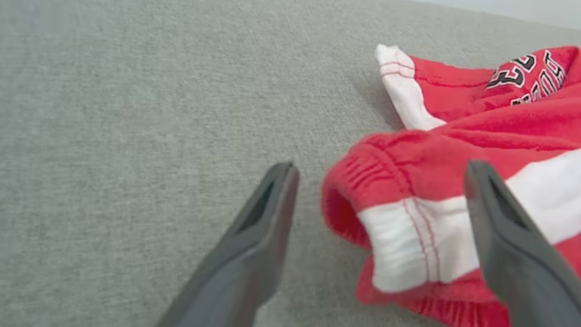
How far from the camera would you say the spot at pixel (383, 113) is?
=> approx. 222mm
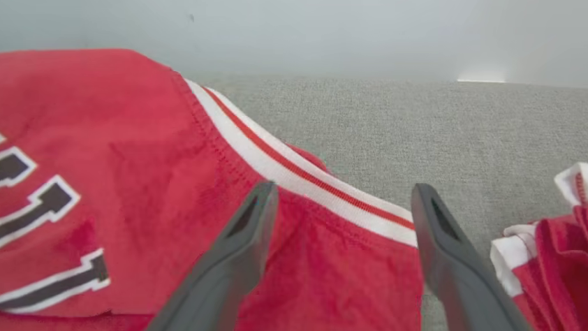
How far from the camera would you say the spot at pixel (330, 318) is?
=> approx. 140mm
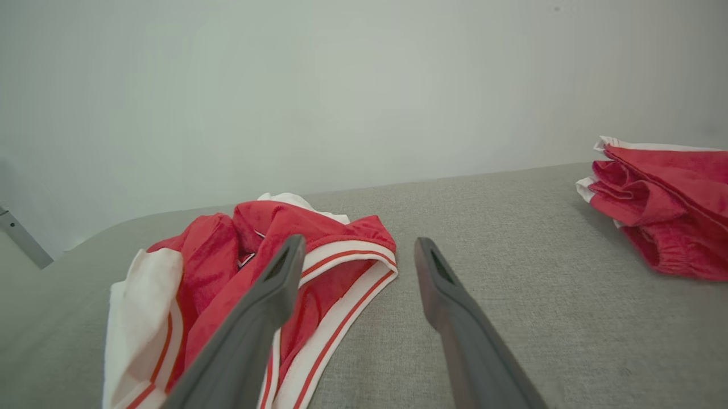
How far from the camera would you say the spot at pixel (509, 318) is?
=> approx. 195mm
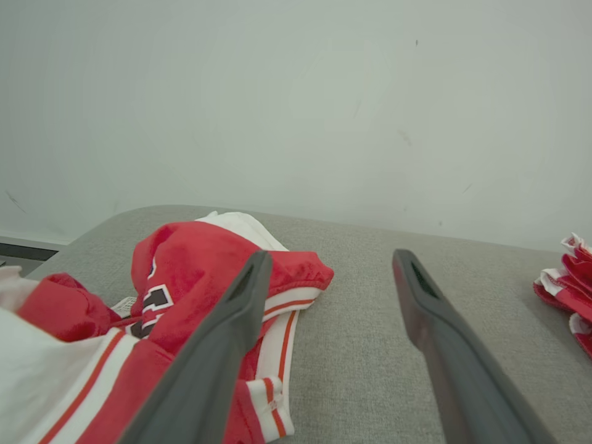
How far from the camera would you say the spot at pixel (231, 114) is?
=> approx. 602mm
